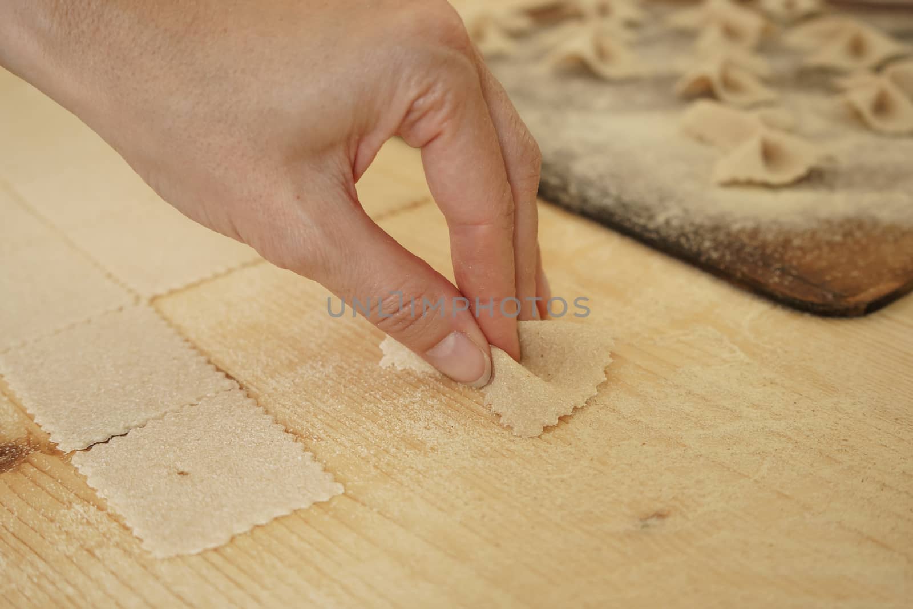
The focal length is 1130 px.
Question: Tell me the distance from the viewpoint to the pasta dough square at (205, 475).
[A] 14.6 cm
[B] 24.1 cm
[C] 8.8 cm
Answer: B

